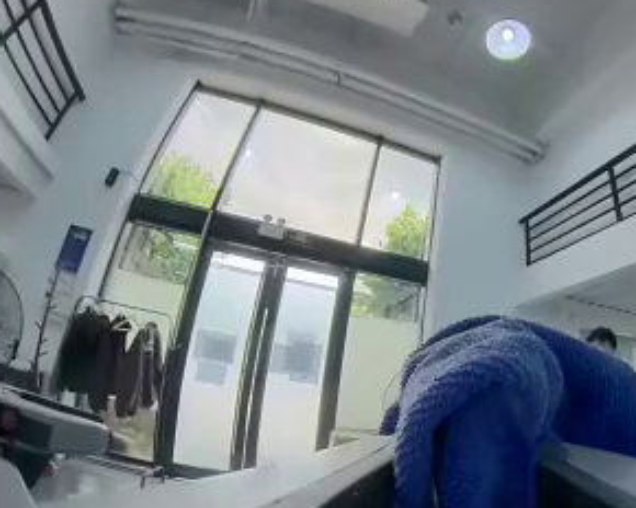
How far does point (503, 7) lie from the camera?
133.50 inches

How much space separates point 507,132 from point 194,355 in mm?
4809

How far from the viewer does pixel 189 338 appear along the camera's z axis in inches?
140.88

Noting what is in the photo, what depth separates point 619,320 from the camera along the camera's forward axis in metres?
3.702

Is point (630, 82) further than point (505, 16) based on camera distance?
No

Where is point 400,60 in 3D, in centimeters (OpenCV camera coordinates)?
(100.6, -288.9, 453.8)

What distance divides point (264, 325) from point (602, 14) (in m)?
5.723

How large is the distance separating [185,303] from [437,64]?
4.622m

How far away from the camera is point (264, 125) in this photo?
4541 mm

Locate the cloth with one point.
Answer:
(477, 493)

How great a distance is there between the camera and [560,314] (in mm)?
3657

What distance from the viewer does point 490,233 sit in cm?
398.7

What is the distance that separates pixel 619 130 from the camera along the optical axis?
2.534 meters

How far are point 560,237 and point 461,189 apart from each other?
4.942 feet

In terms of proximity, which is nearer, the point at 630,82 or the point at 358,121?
the point at 630,82

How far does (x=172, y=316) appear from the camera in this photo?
3.638 meters

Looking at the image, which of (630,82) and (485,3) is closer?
(630,82)

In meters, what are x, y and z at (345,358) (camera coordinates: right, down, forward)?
(0.258, 1.139, 3.639)
